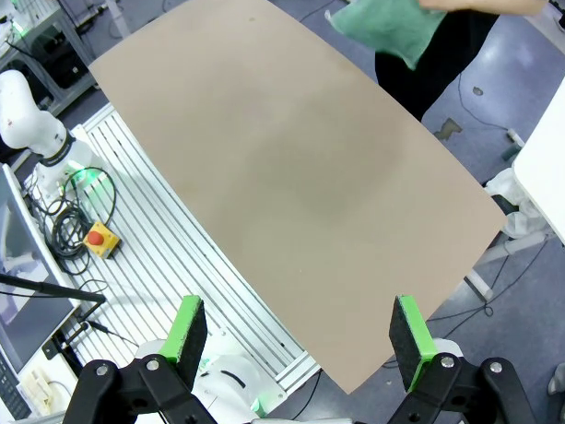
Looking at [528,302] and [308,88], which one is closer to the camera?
[308,88]

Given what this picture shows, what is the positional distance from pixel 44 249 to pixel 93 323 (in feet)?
0.858

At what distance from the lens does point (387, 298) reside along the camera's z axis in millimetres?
689

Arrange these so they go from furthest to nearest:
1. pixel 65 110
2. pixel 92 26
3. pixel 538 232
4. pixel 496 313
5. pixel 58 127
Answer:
pixel 92 26 → pixel 65 110 → pixel 496 313 → pixel 538 232 → pixel 58 127

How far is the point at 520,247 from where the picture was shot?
106.6cm

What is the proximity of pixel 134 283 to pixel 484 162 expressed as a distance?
1.944m

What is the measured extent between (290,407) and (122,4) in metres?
3.127

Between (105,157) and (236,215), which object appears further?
(105,157)

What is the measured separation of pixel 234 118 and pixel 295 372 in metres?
0.657

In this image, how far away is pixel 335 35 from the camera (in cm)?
204.9

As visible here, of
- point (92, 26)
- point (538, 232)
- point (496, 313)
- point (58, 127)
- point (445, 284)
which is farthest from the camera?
point (92, 26)

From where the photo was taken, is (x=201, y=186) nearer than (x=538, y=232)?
Yes

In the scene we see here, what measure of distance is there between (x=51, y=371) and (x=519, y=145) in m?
2.588

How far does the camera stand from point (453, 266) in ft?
2.322

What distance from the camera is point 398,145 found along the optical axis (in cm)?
79.9

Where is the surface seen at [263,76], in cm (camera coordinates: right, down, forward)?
(-5.3, -36.9, 85.9)

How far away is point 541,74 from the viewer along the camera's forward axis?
6.685 feet

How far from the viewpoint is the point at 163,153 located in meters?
0.793

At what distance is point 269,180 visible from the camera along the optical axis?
2.526 ft

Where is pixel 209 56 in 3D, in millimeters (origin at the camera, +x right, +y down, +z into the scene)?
(-212, -450, 885)

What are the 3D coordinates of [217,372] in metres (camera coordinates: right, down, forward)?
(-0.128, 0.317, 0.601)

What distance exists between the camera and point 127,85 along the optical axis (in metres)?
0.862

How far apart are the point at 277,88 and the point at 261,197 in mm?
308
